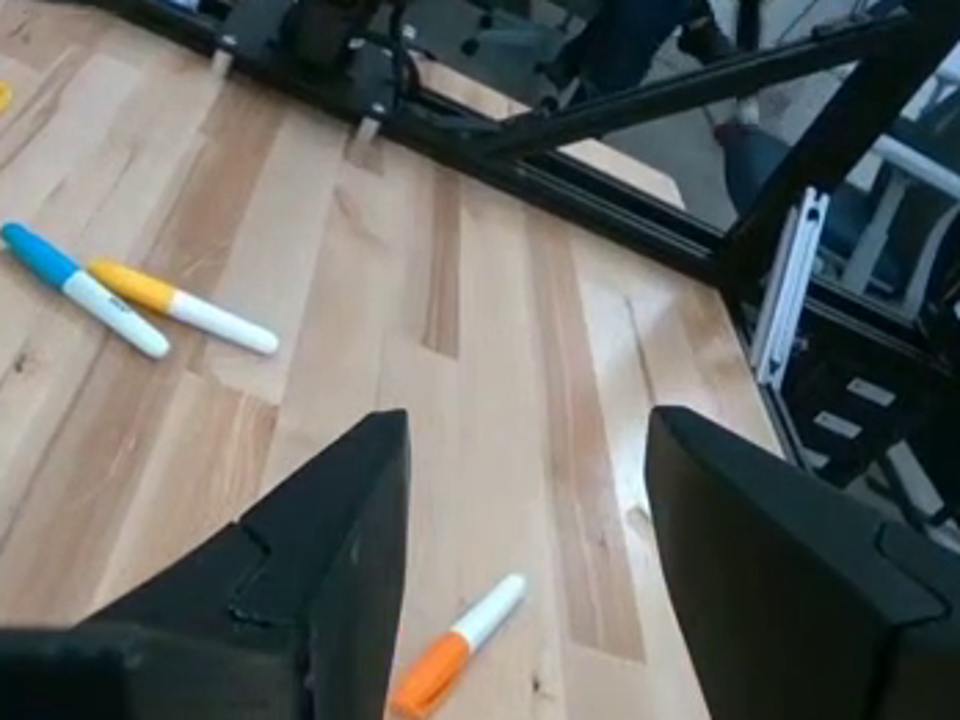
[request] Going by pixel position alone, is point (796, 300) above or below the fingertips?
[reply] above
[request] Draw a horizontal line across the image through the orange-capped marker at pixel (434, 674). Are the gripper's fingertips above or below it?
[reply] above
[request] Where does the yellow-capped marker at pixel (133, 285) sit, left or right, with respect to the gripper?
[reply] left
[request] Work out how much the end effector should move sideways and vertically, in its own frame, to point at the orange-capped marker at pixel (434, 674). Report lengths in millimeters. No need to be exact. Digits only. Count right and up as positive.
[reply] [-18, -178]
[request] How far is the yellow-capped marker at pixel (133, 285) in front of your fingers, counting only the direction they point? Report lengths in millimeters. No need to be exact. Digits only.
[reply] 268
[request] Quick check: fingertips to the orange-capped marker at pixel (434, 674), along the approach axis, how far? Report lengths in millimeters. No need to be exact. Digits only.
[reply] 155
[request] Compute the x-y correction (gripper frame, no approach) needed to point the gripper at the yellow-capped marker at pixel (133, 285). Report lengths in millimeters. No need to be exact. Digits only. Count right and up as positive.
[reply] [-151, -71]
